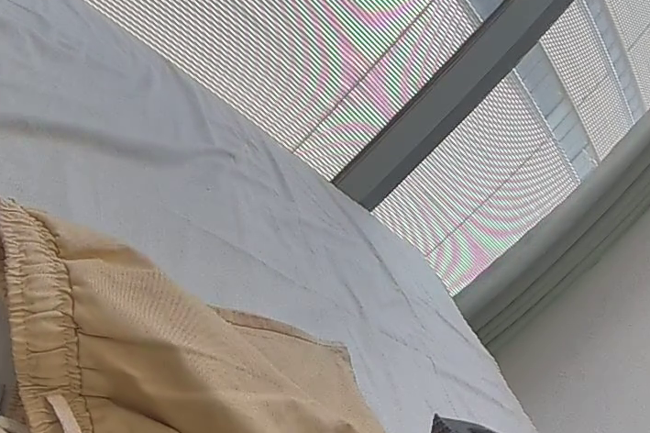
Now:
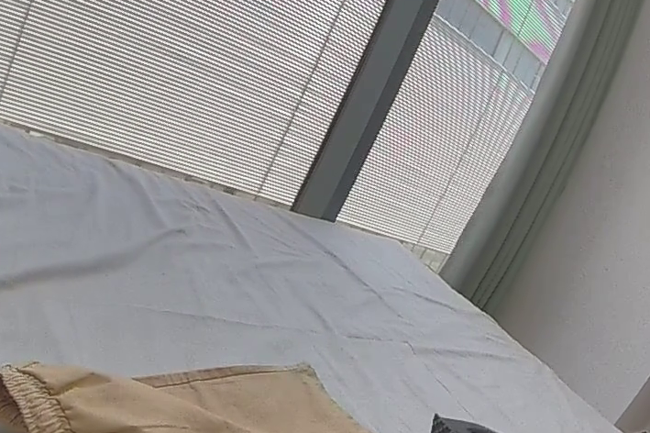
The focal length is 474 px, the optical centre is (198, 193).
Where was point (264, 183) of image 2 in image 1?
[313, 148]
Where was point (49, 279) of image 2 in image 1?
[79, 142]
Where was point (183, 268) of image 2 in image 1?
[227, 192]
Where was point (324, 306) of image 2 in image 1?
[358, 288]
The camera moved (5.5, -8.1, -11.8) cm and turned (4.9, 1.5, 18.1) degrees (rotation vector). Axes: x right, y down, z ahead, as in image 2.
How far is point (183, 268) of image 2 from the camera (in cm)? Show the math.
In image 1: (227, 192)
Lens distortion: small
With the camera's turn undone = (227, 192) rotated by (-4.9, -1.5, -18.1) degrees = (219, 225)
Disparity in y = 225 - 268 = -43 px
Pixels from centre = 225 - 193 = 32 px
Depth = (focal length * move down - pixels from centre * move ahead) / disparity = (474 * (-8.1) - 32 * (-11.8)) / (-43) = (-3839.4 - (-377.6)) / (-43) = -3461.8 / (-43) = 80.5 cm
